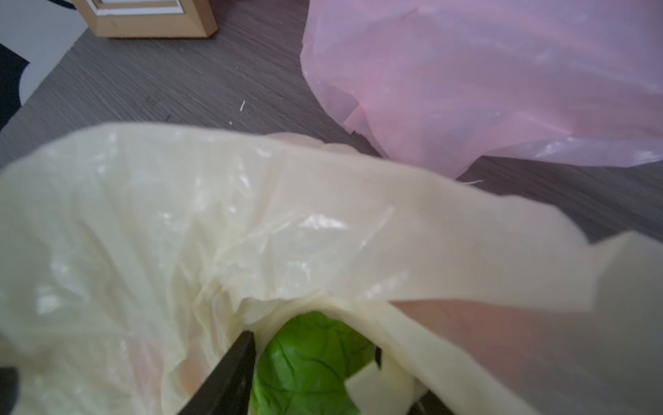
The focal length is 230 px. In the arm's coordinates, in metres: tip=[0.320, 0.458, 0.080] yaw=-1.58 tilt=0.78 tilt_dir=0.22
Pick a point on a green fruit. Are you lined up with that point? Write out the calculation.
Green fruit: pixel (305, 377)
Going straight down, the gripper lands at: (324, 341)
Error right in the image ~ -0.005 m
Error up in the image ~ -0.009 m
Image right, in the arm's axes = (cos(yaw), sin(yaw)) = (cos(-1.58), sin(-1.58)) = (-0.009, -1.000)
Image up, in the arm's axes = (-sin(yaw), cos(yaw)) = (1.000, -0.009)
Move = error right * image right + error up * image up = -0.005 * (-0.009, -1.000) + (-0.009) * (1.000, -0.009) = (-0.009, 0.005) m
Target = tip + move = (0.320, 0.458) + (-0.009, 0.005) = (0.311, 0.463) m
Length of the move = sqrt((-0.009)**2 + 0.005**2) = 0.010 m
Lined up (within 0.02 m)? 0.010 < 0.02, so yes
